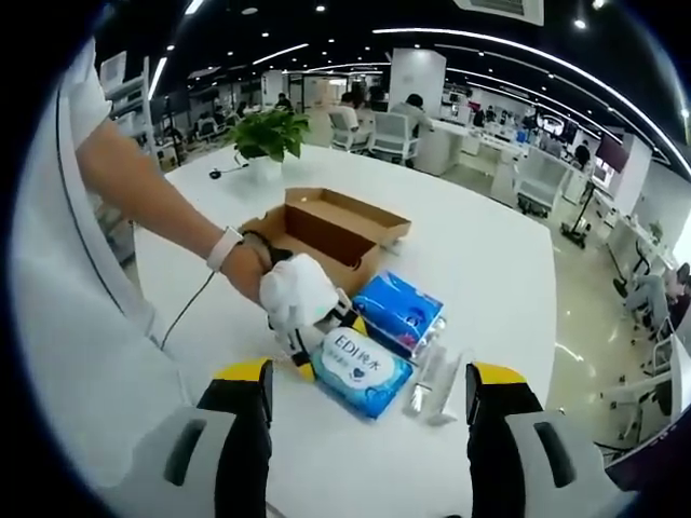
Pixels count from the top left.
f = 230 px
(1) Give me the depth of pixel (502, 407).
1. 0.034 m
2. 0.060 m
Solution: 2.
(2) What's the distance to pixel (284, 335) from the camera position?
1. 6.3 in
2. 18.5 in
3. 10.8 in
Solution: 3.
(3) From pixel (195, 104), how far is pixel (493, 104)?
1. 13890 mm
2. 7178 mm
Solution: 2.
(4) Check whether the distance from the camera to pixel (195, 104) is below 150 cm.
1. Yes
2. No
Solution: 2.
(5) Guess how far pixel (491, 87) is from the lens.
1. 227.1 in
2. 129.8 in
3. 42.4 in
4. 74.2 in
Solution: 2.
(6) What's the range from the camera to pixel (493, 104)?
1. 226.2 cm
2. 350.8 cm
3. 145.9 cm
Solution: 2.
